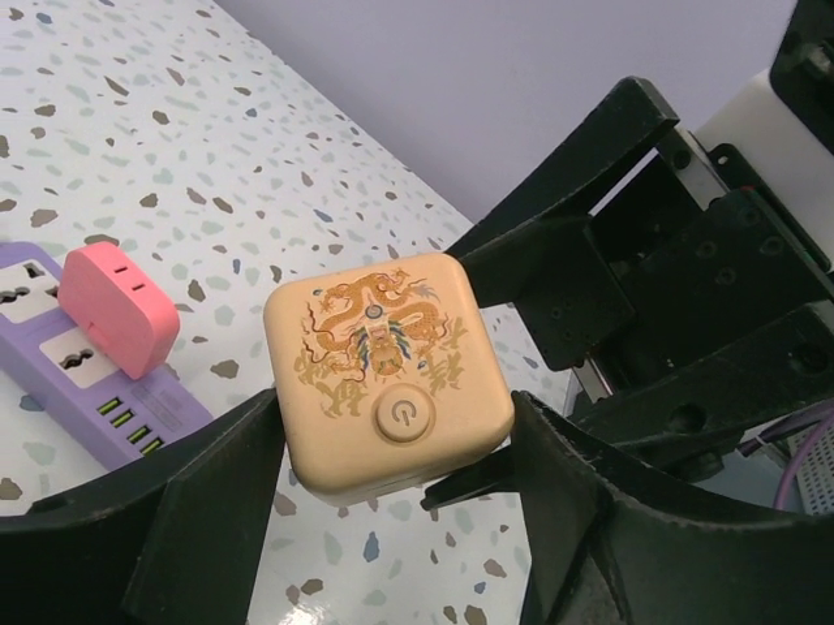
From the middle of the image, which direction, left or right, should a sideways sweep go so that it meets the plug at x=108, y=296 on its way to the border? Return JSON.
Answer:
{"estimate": "left"}
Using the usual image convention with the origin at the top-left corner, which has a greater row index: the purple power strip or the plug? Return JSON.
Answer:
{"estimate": "the purple power strip"}
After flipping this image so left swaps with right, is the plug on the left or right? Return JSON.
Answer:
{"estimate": "right"}
